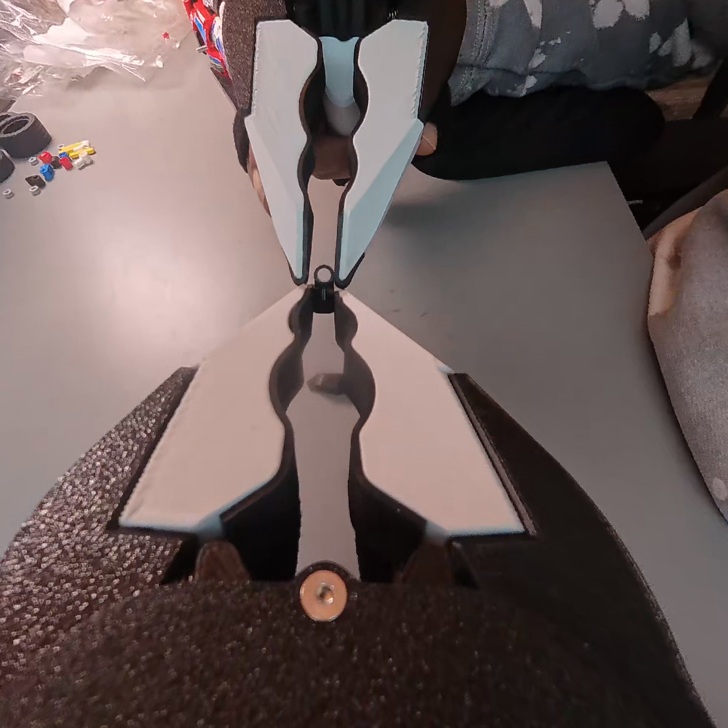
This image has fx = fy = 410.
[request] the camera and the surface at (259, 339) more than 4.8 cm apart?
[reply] yes
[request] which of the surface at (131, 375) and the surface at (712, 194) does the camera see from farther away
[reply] the surface at (712, 194)
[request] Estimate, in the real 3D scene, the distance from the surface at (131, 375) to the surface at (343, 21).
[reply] about 21.3 cm
